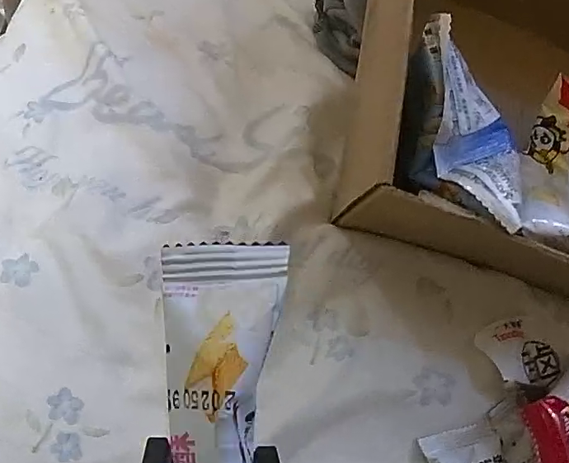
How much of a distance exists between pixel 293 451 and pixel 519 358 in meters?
0.129

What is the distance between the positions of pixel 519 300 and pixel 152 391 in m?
0.206

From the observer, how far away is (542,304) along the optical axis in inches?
10.69

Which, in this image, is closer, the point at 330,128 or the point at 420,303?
the point at 420,303

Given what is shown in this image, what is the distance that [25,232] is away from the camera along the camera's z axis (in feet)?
0.777

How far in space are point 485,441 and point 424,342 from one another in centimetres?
5.8

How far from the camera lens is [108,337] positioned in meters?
0.213

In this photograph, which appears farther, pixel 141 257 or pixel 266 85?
pixel 266 85

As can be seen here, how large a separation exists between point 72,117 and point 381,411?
0.235 m

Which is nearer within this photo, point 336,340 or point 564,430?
point 564,430

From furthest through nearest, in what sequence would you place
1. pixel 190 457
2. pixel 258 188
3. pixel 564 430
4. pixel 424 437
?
pixel 258 188 → pixel 424 437 → pixel 564 430 → pixel 190 457

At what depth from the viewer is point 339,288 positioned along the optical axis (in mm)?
249

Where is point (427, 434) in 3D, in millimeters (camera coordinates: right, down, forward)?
(69, 90, 216)

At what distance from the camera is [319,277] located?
0.819ft

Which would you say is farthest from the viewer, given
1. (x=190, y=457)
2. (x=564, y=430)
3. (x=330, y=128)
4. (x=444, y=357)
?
(x=330, y=128)

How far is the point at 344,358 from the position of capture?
229 millimetres

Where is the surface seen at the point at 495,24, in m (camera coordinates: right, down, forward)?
(0.147, -0.148, 0.311)

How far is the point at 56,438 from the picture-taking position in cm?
18.5

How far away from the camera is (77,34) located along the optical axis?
323 millimetres

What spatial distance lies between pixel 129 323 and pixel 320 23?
256mm

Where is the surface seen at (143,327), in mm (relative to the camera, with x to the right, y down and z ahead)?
(-63, 42, 218)

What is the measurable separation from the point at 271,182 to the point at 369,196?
84 millimetres

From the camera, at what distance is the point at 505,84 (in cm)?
30.3
